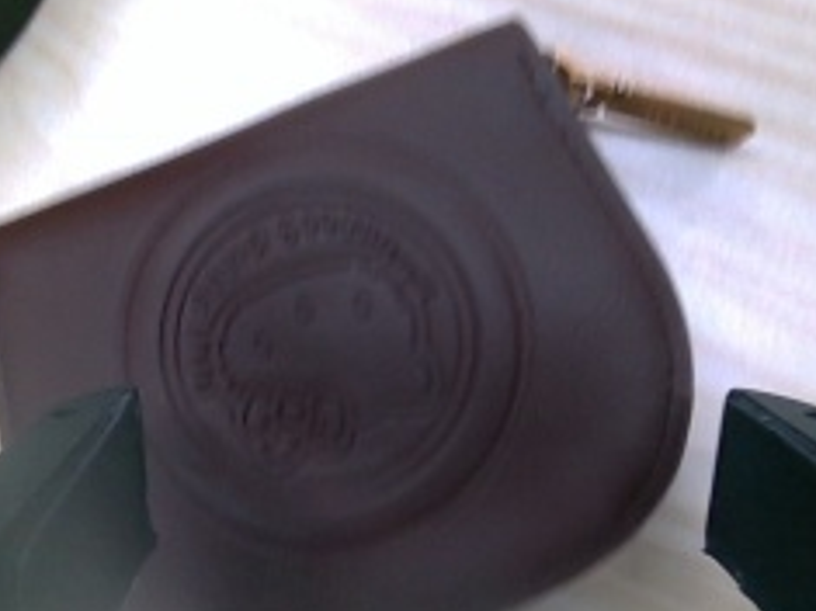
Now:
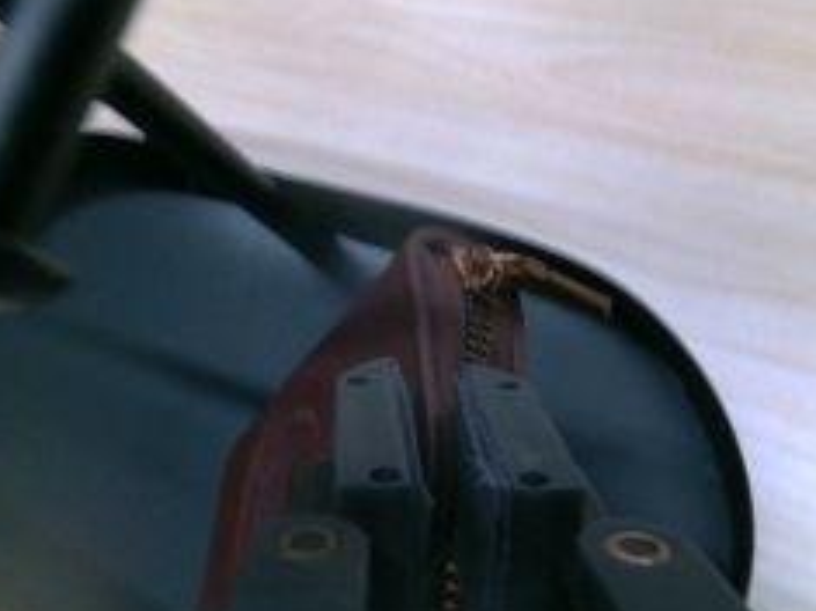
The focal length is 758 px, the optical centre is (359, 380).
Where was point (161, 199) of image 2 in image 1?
out of view
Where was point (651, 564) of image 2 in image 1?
on the gripper
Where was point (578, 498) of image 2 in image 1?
on the gripper
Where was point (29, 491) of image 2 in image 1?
out of view
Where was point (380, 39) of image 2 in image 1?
out of view
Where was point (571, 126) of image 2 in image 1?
out of view
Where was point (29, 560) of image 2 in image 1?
out of view
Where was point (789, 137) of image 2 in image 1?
out of view
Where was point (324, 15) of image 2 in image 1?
out of view
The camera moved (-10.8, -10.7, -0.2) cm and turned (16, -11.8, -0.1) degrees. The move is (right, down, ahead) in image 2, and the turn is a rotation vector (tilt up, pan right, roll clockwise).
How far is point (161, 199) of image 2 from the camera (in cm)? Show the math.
Same point in image 1: out of view, so can't triangulate
Estimated depth ≈ 27.3 cm
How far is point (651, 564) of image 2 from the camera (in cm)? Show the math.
Same point in image 1: it moves with the camera, so can't triangulate
Estimated depth ≈ 7.0 cm
